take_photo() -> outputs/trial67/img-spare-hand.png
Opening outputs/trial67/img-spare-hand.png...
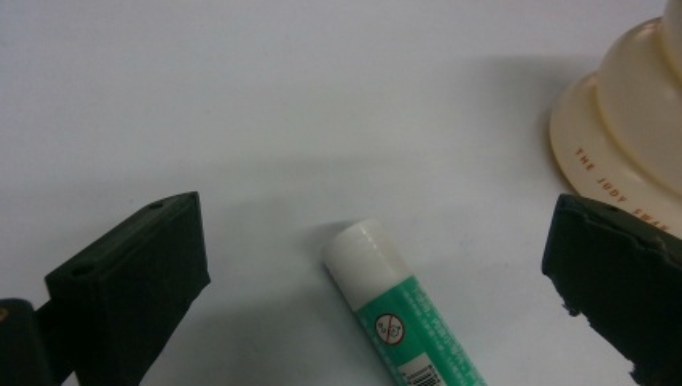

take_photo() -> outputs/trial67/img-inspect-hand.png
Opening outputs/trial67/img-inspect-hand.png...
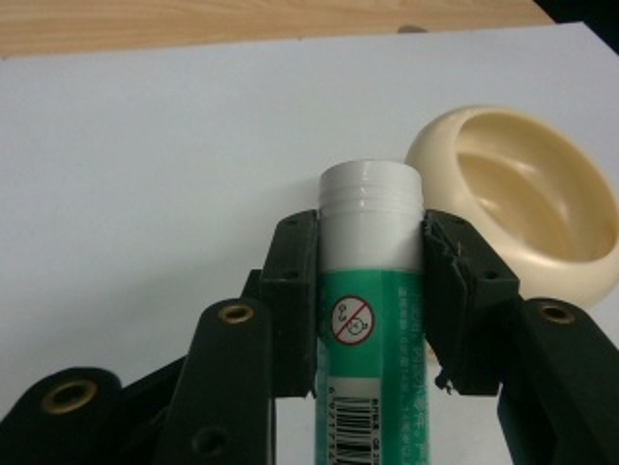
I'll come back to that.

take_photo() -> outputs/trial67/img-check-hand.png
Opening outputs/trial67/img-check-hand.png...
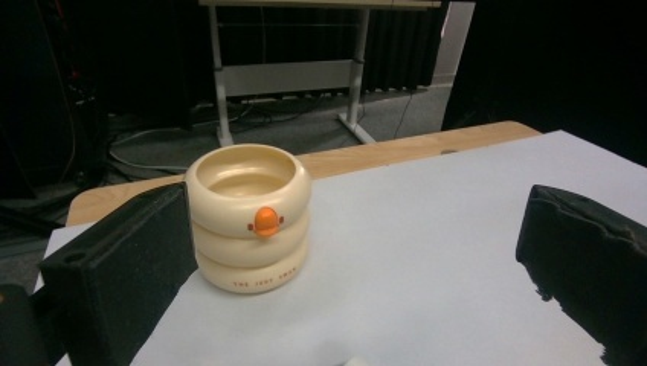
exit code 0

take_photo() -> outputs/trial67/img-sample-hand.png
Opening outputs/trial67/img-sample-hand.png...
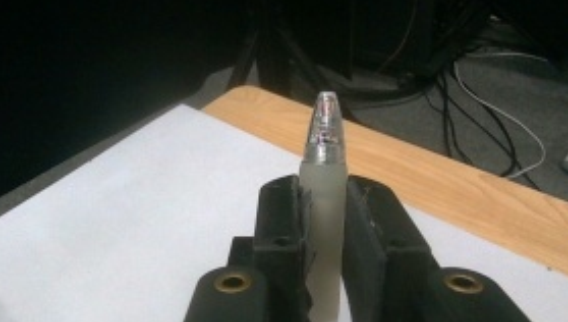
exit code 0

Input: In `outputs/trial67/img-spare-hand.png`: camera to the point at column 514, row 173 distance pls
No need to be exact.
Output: 18 cm
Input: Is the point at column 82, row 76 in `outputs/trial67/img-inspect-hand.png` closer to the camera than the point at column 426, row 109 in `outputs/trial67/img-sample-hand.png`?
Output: Yep
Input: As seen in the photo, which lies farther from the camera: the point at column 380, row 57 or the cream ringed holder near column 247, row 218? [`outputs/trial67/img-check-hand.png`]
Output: The point at column 380, row 57
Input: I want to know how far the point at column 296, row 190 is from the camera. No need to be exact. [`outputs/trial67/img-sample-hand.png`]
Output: 9 cm
